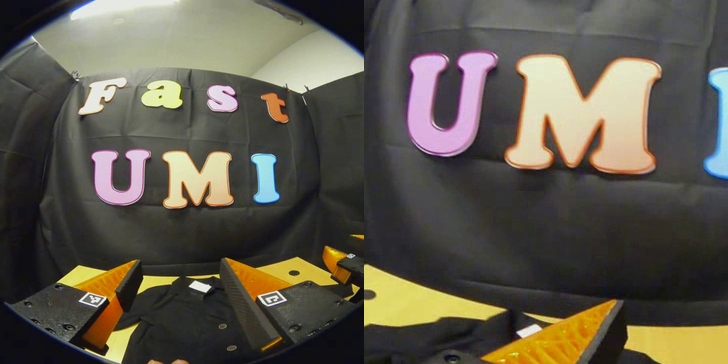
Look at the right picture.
Need to know the nearer one: the point at (521, 212) or the point at (718, 157).
the point at (718, 157)
Could you estimate how far the point at (702, 188) is from the camera?
~0.718 meters
Which is nearer in depth, the point at (687, 362) or the point at (726, 167)?
the point at (687, 362)
the depth at the point at (726, 200)?
~0.703 meters
the depth at the point at (571, 114)?
~0.795 meters
What distance is there between the point at (726, 167) and the point at (571, 114)?
~0.408 meters
